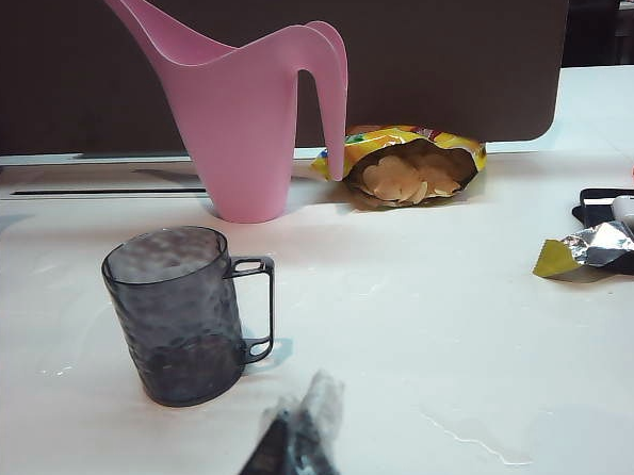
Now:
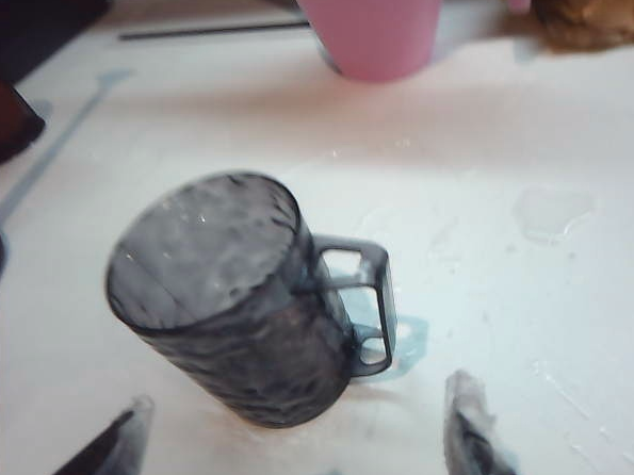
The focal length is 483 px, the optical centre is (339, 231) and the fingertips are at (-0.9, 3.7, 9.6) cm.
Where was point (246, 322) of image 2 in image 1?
[183, 286]
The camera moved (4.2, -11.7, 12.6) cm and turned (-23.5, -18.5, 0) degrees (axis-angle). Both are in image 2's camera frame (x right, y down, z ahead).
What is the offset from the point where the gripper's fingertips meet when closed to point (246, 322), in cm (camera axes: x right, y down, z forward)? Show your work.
Same point in image 1: (183, 286)
Lens distortion: small
Corrected for the turn = (183, 286) rotated by (23.5, 18.5, 0) degrees = (343, 84)
Parallax in y = 84 - 322 = -238 px
Pixels from centre = 84 - 231 = -147 px
Depth = (focal length · move down - pixels from centre · move ahead) / parallax = (483 · (-11.7) - (-147) · 12.6) / (-238) = (-5651.1 - (-1852.2)) / (-238) = -3798.9 / (-238) = 16.0 cm
Right of the camera = (x - centre x) · depth / focal length = (246 - 339) · 16.0 / 483 = -3.1 cm
Down from the camera = (y - centre y) · depth / focal length = (322 - 231) · 16.0 / 483 = 3.0 cm
Offset = (right, down, depth) - fingertips = (-3.1, 3.0, 16.0) - (-0.9, 3.7, 9.6) = (-2.2, -0.7, 6.4) cm
If I closed now, would that point be between the fingertips? no
